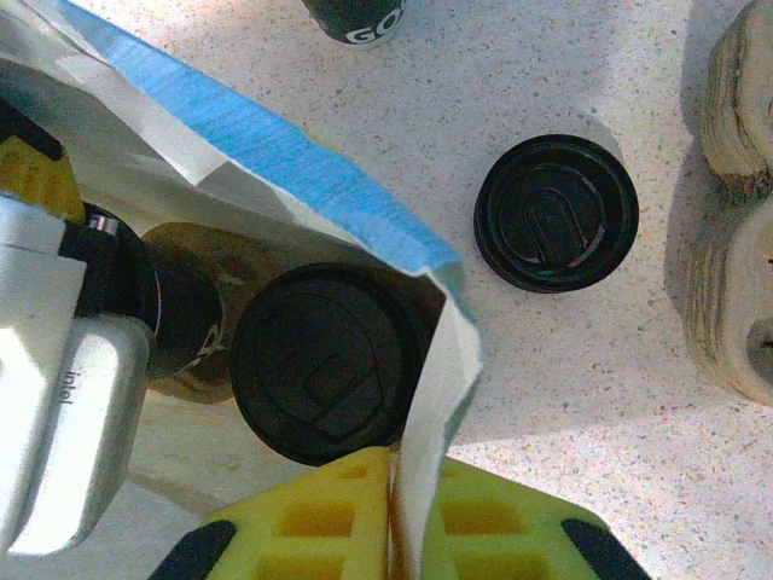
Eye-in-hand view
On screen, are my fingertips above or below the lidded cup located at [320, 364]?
In the photo, the fingertips are below the lidded cup located at [320, 364].
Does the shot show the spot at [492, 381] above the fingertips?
Yes.
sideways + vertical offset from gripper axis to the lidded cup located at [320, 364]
The in-plane displacement from the gripper axis to the lidded cup located at [320, 364] amounts to 3.0 cm to the left and 4.1 cm down.
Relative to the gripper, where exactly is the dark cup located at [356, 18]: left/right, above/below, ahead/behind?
2.2 cm to the left, 9.6 cm up and 26.1 cm forward, relative to the hand.
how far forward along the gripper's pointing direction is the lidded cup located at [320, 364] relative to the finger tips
9.6 cm forward.
